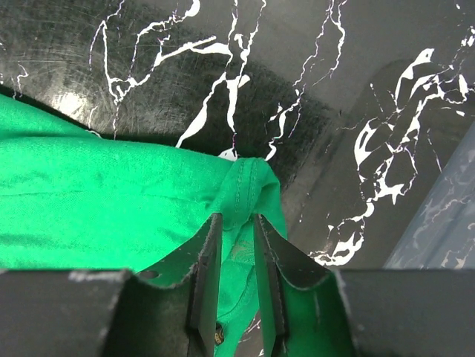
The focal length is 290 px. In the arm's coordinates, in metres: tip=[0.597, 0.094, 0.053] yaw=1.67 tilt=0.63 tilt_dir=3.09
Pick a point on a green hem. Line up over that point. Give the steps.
Green hem: at (249, 186)
Spot straight below the gripper: (233, 207)
Error right in the image ≈ 0.008 m
Error up in the image ≈ 0.013 m
Image right, in the arm's axes = (cos(yaw), sin(yaw)) = (cos(1.67), sin(1.67)) = (-0.099, 0.995)
Image up, in the arm's axes = (-sin(yaw), cos(yaw)) = (-0.995, -0.099)
Move = error right × image right + error up × image up = 0.008 × (-0.099, 0.995) + 0.013 × (-0.995, -0.099) = (-0.014, 0.007) m
Goal = tip + move = (0.597, 0.094) + (-0.014, 0.007) = (0.583, 0.101) m
Distance to move = √((-0.014)² + 0.007²) = 0.016 m
Lined up already (within 0.02 m)? 0.016 < 0.02, so yes
